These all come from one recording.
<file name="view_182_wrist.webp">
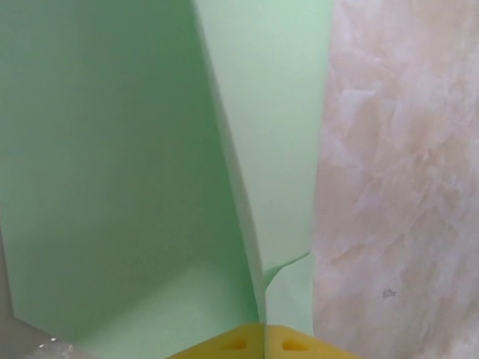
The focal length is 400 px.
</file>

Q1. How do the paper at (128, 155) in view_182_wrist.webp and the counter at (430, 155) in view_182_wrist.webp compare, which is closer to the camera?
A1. The paper, I think.

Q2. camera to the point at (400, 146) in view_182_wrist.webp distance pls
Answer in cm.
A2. Somewhere near 17.3 centimetres.

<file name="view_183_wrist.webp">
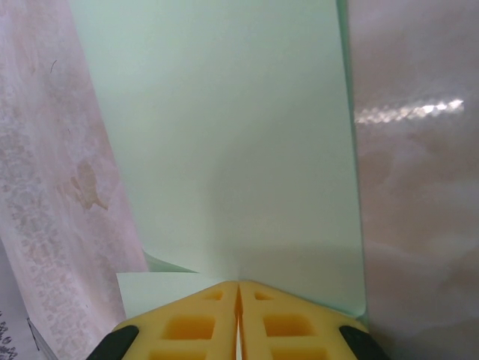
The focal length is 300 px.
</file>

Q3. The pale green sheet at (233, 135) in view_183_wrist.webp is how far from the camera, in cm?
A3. Its depth is about 7.9 centimetres.

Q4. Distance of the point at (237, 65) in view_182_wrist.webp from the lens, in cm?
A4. About 11.0 centimetres.

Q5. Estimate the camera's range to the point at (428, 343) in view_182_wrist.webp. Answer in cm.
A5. It's 24.4 centimetres away.

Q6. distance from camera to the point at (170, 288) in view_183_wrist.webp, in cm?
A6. About 12.7 centimetres from the camera.

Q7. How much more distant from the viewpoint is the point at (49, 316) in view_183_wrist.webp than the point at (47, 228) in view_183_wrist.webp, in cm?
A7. About 12.4 centimetres further away.

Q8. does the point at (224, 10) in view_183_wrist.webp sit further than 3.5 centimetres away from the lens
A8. yes

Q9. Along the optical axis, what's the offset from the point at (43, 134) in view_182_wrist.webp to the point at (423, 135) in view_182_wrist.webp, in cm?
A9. My estimate is 10.1 centimetres.

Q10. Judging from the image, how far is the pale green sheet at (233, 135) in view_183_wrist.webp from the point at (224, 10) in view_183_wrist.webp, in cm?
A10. ~3.0 centimetres

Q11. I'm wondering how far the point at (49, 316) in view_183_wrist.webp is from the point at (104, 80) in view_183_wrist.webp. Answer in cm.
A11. Straight line: 38.9 centimetres.

